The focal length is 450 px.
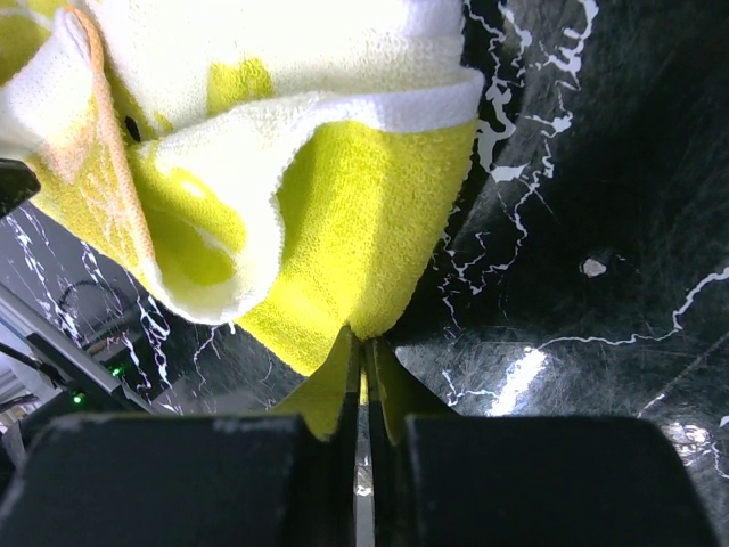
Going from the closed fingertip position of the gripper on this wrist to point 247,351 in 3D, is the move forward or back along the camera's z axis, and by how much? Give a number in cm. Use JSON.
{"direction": "forward", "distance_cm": 6.1}

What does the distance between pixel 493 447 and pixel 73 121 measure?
0.531 ft

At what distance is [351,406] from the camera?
0.087m

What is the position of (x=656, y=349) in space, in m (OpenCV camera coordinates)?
(0.064, 0.016, 0.099)

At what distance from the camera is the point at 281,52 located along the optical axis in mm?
98

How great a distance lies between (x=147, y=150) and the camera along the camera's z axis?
12.5cm

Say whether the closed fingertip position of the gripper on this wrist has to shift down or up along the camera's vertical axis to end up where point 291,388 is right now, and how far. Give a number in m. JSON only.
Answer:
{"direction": "down", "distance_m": 0.031}

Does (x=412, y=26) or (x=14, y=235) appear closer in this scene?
(x=412, y=26)

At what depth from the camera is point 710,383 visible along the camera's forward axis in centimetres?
9.6

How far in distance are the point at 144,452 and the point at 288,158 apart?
0.255 feet

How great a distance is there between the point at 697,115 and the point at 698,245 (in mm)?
24

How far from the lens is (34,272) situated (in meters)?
0.339

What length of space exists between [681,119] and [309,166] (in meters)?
0.076

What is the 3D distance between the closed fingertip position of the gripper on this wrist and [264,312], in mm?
35

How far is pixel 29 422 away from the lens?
387mm

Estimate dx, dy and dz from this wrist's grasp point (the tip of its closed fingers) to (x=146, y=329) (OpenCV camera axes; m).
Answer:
(-0.134, 0.012, 0.122)

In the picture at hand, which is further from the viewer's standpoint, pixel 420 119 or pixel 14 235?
pixel 14 235

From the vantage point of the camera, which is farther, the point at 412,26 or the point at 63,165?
the point at 63,165

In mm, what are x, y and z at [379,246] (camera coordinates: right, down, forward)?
(3, -8, 108)

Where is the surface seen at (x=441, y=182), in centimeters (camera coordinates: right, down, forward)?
(1.5, -2.0, 9.5)

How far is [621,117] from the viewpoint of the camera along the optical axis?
0.079 meters

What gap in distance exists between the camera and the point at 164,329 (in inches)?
10.00

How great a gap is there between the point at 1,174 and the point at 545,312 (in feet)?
0.615

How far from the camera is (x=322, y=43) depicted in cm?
9.2

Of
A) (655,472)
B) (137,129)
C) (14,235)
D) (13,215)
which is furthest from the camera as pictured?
(14,235)

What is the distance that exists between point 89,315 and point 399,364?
11.65 inches

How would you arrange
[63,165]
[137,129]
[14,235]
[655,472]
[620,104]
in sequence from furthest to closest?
[14,235] > [63,165] > [137,129] > [620,104] > [655,472]
